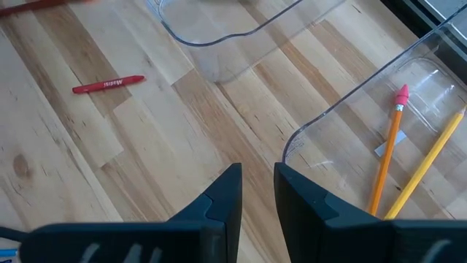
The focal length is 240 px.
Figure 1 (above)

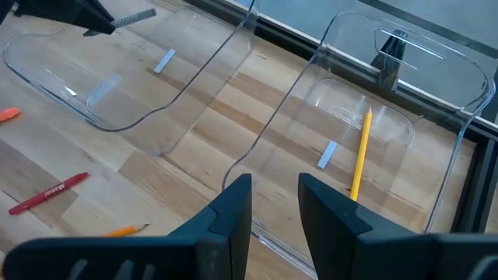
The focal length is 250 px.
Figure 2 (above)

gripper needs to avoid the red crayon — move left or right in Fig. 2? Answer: Right
